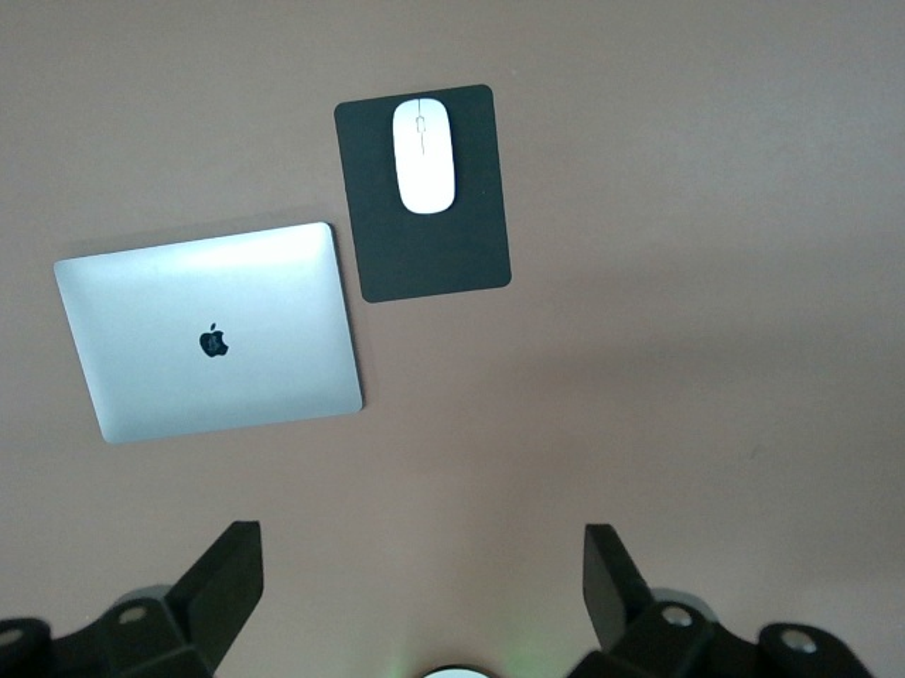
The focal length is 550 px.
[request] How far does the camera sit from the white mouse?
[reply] 55.2cm
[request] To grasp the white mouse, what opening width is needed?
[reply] 5.9cm
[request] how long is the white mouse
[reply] 11.2cm
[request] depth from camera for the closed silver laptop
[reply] 60.1cm
